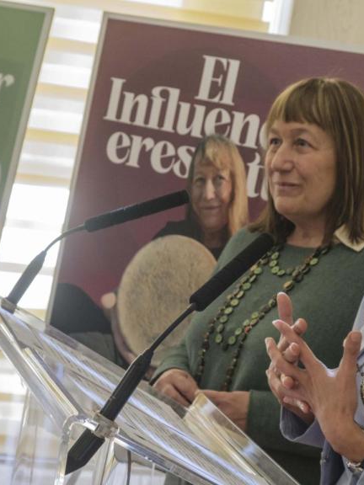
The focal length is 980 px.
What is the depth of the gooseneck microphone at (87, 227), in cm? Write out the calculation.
Opposite edges: (3, 304), (186, 190)
Real size across the view ≈ 37.0 cm
Apparent size = √((186 - 3)² + (304 - 190)²) = 216 px
Distance from the camera = focal length × real size / apparent size = 980 × 37.0 / 216 = 167.9 cm
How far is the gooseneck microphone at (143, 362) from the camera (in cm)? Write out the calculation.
Opposite edges: (266, 234), (64, 469)
Real size across the view ≈ 37.9 cm
Apparent size = √((266 - 64)² + (469 - 234)²) = 310 px
Distance from the camera = focal length × real size / apparent size = 980 × 37.9 / 310 = 119.8 cm
